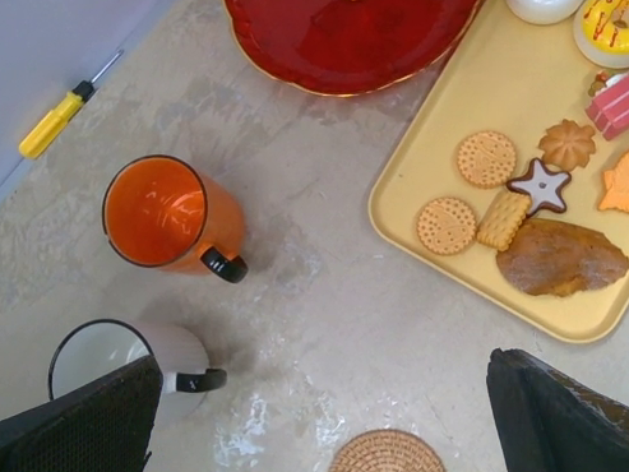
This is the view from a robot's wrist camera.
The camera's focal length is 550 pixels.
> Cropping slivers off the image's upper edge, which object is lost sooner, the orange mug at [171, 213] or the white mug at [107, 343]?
the orange mug
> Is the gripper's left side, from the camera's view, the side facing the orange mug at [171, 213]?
yes
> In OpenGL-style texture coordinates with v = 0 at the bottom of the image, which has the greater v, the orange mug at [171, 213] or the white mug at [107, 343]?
the orange mug
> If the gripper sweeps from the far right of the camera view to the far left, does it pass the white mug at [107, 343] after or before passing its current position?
after
